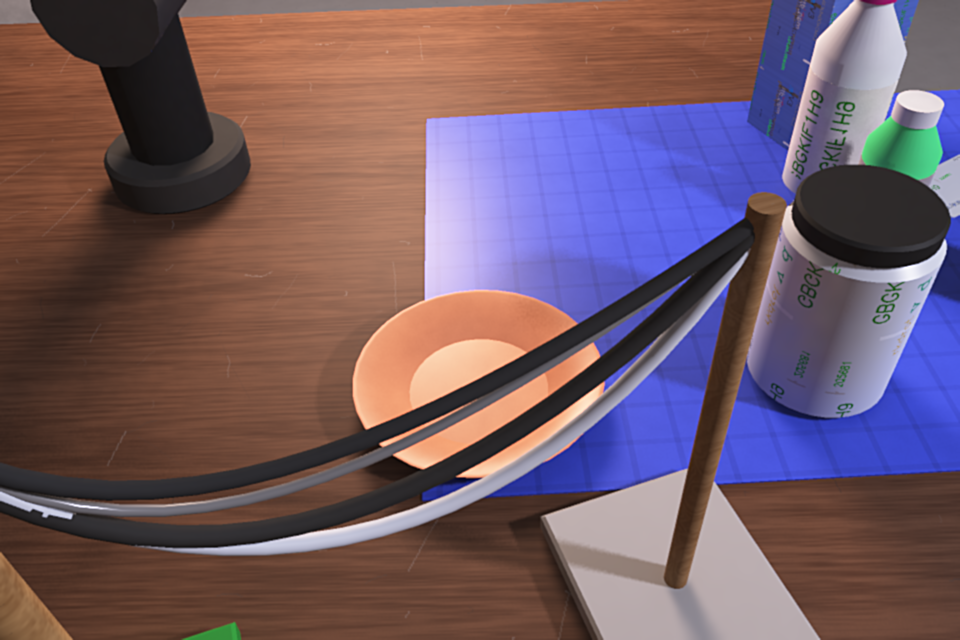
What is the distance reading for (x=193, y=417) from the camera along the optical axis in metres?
0.553

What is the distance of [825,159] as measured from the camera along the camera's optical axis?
0.667 metres

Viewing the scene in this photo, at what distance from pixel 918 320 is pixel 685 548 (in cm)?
29.9

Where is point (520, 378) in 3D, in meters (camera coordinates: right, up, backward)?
(0.014, -0.020, -0.288)

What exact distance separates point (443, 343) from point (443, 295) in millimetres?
38

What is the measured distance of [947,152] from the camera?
738mm

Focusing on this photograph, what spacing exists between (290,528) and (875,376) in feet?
1.210

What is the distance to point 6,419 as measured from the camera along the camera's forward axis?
558 millimetres

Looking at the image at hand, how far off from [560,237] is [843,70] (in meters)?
0.242

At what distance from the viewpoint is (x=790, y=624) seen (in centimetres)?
41.9

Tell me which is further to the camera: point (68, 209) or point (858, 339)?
point (68, 209)

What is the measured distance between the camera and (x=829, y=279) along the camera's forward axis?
17.96 inches

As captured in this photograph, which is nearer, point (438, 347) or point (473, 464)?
point (473, 464)

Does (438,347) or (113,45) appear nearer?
(438,347)

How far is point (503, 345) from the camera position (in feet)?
1.910

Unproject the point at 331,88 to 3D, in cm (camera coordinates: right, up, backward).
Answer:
(-15.4, 24.0, -86.7)

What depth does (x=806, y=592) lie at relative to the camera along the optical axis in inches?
17.63
